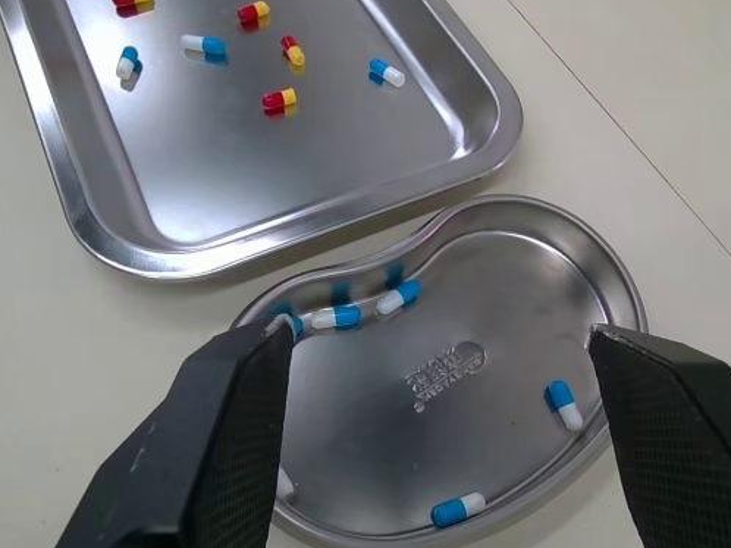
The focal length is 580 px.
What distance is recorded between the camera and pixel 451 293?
24.8cm

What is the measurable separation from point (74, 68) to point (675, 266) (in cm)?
31.6

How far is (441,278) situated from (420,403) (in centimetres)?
5.7

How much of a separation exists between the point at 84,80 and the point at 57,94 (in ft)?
0.121

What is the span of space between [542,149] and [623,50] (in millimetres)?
104

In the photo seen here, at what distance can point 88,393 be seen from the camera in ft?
0.731

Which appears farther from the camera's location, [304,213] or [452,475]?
[304,213]

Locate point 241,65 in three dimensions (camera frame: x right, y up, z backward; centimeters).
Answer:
(-6.6, 11.1, -31.3)

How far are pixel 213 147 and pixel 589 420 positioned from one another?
212 mm

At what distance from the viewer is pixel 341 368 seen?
0.755 ft

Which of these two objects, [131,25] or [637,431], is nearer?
[637,431]

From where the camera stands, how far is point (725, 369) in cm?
7.2

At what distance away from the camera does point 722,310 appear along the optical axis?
0.257 m

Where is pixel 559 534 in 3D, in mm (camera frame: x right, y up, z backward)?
(71, -95, -200)

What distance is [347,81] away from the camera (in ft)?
1.026

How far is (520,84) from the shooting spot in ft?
1.048

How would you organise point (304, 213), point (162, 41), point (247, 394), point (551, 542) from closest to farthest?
point (247, 394) < point (551, 542) < point (304, 213) < point (162, 41)

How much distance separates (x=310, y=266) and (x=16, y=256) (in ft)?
0.406

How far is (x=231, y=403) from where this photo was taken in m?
0.069

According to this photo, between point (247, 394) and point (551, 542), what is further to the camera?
point (551, 542)

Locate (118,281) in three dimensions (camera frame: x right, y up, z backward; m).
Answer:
(-0.104, -0.003, -0.246)

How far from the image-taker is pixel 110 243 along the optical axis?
8.95 inches

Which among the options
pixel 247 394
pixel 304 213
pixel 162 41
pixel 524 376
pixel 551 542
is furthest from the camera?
pixel 162 41
